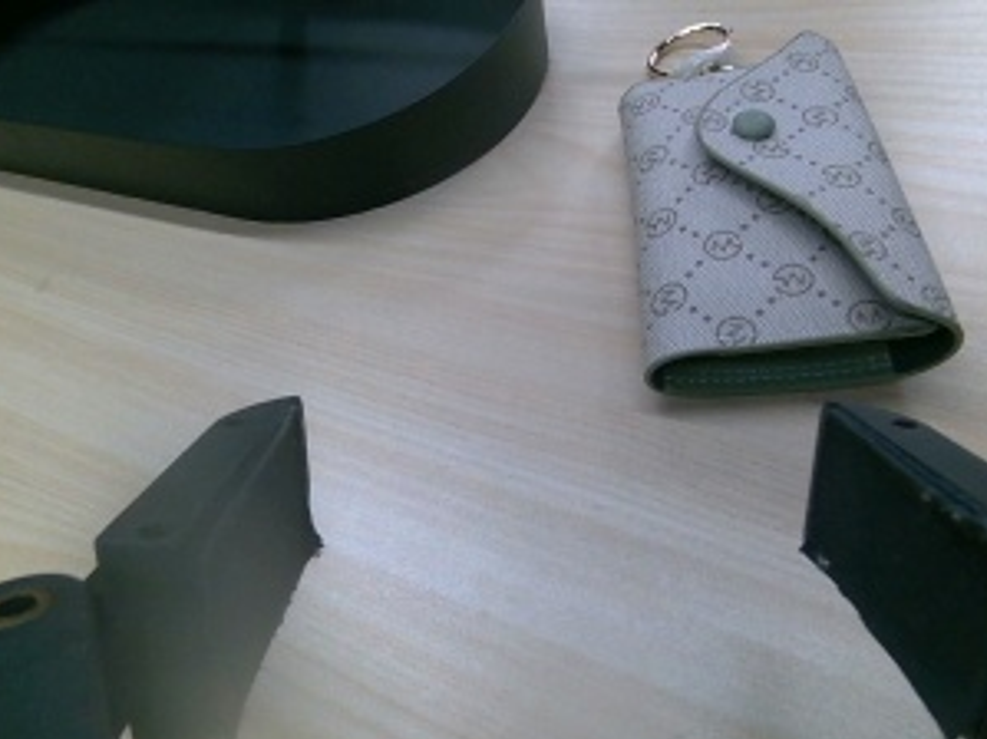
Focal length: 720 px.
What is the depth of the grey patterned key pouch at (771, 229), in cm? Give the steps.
True span ≈ 6.0 cm
Edges: (641, 270), (900, 190)
Span in pixels = sqrt((900 - 641)^2 + (270 - 190)^2) = 271 px
Depth = focal length * true span / span in pixels = 720 * 6.0 / 271 = 15.9 cm
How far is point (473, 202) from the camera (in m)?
0.224
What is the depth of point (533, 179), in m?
0.225
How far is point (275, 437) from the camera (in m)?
0.087
